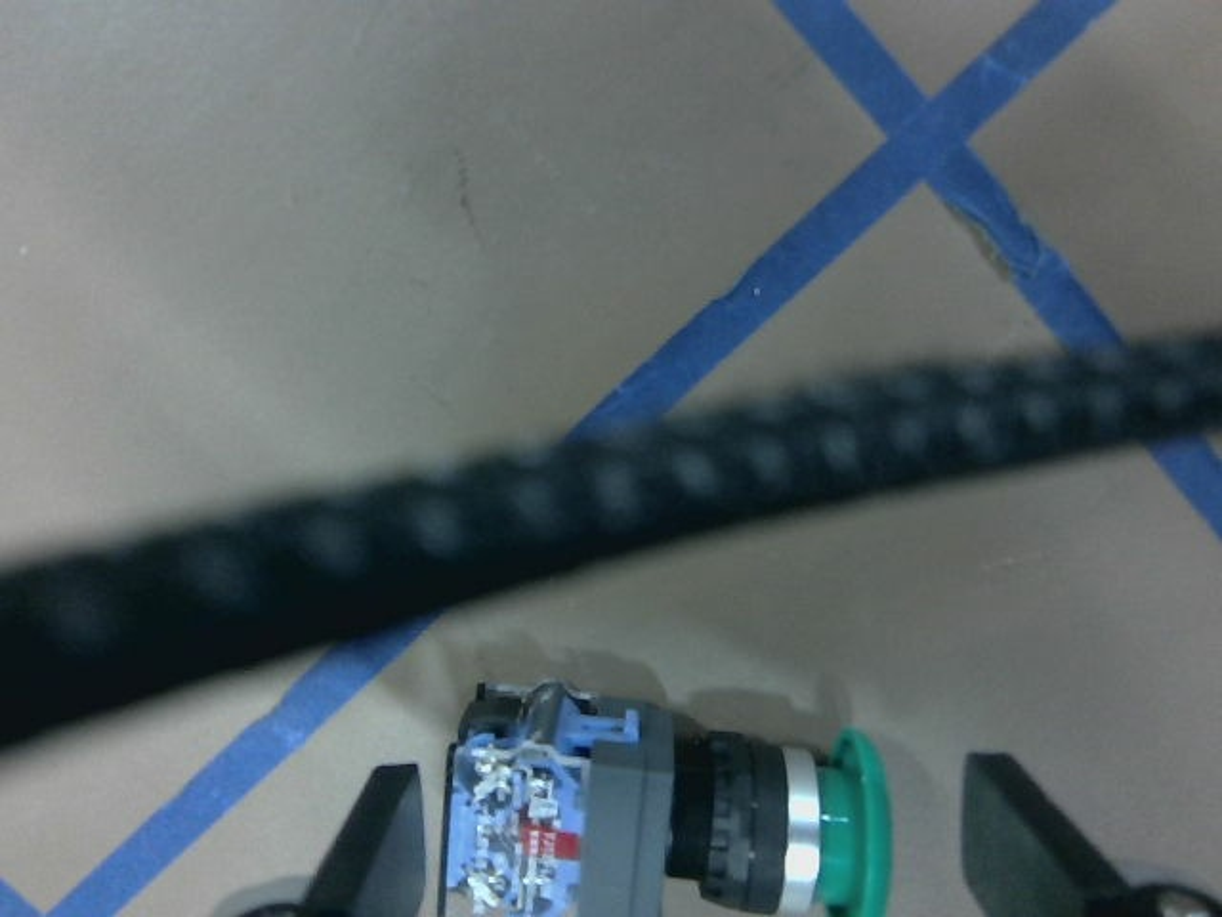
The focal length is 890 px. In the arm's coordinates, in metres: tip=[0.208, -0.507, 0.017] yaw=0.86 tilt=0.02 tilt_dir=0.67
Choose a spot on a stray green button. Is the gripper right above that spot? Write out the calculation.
Stray green button: pixel (650, 841)
Going straight down, the gripper lands at: (683, 774)
Offset right in the image ≈ -0.007 m
Offset up in the image ≈ -0.009 m
Image right, in the arm's axes = (cos(yaw), sin(yaw)) = (cos(0.86), sin(0.86)) = (0.652, 0.758)
Image up, in the arm's axes = (-sin(yaw), cos(yaw)) = (-0.758, 0.652)
Move = offset right × image right + offset up × image up = -0.007 × (0.652, 0.758) + (-0.009) × (-0.758, 0.652) = (0.002, -0.011) m
Goal = tip + move = (0.208, -0.507) + (0.002, -0.011) = (0.210, -0.518) m
Distance to move = √(0.002² + (-0.011)²) = 0.011 m
Lined up (within 0.02 m)? 0.011 < 0.02, so yes
